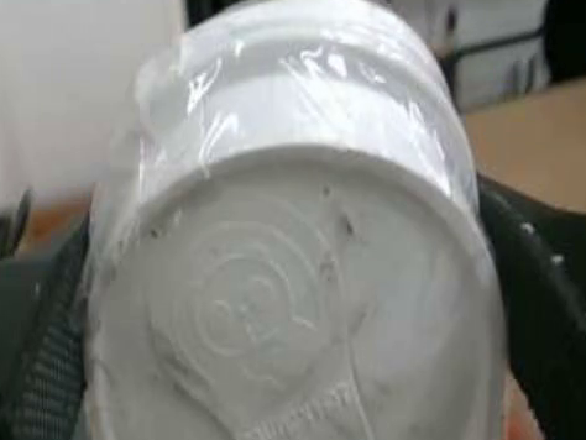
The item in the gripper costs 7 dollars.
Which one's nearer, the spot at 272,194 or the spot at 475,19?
The spot at 272,194.
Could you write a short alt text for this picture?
A close-up of a white, rounded object in clear wrap, held between dark gripper fingers, with raised markings on its flat face.
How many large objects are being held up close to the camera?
Just one
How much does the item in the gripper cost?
It costs 7 dollars.
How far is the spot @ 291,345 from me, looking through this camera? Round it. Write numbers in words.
Eleven centimetres.
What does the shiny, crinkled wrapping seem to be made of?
It seems to be made of thin, clear plastic film.
